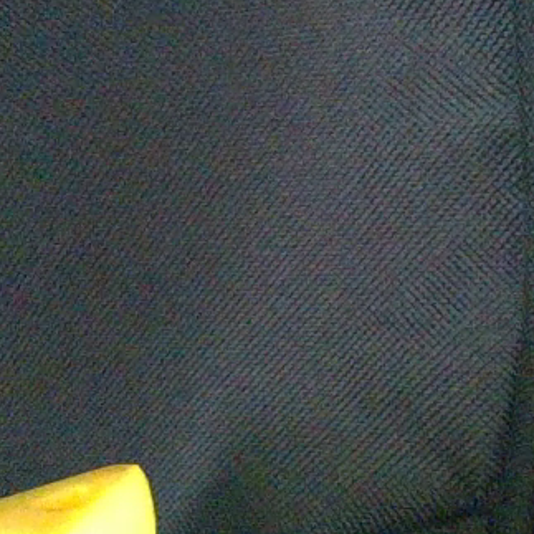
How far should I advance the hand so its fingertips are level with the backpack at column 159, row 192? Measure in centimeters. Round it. Roughly 3 cm
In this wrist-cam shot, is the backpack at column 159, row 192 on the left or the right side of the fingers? Left
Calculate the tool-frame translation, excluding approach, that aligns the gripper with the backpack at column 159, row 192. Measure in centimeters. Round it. Left 4 cm; up 3 cm
